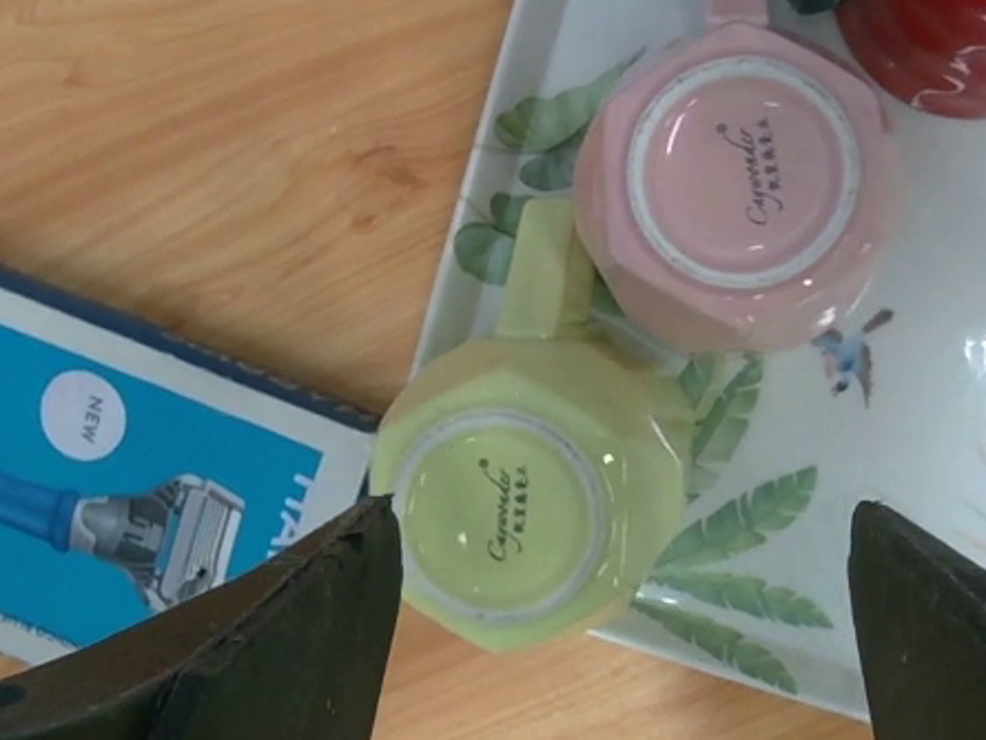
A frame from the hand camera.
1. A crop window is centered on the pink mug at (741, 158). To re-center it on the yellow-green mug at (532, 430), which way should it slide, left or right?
left
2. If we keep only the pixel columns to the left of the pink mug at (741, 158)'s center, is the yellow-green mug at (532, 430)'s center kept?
yes
